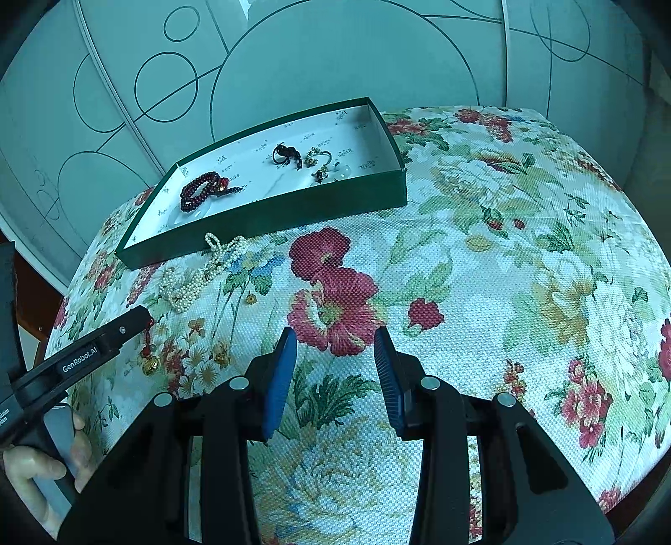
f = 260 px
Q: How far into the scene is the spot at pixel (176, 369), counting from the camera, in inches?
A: It's roughly 6.2in from the lens.
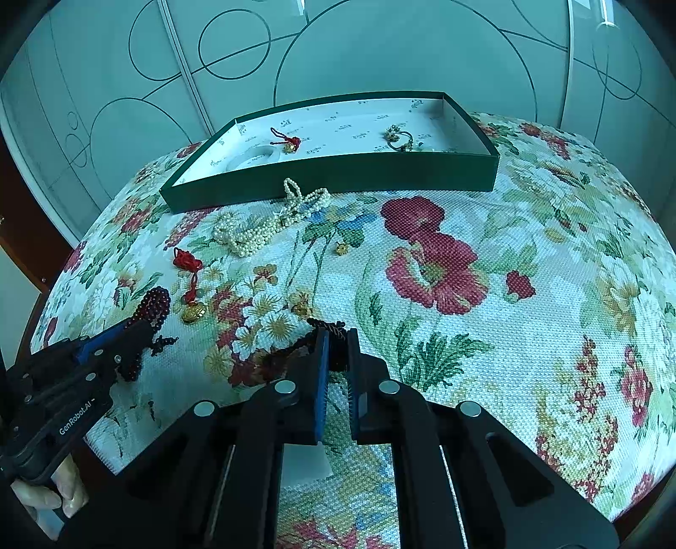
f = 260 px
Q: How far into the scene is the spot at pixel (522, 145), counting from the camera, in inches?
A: It's roughly 9.4in from the lens.
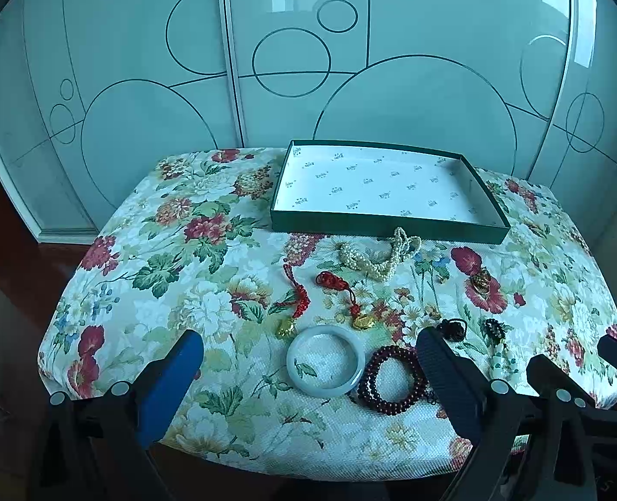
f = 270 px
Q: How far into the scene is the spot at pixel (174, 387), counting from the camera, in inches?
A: It's roughly 3.1in from the lens.
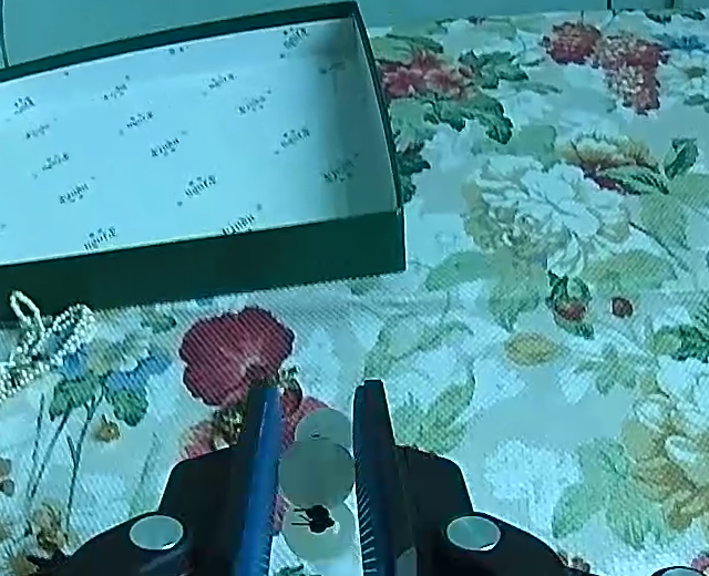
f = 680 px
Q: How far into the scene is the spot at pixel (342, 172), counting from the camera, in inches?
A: It's roughly 13.5in from the lens.
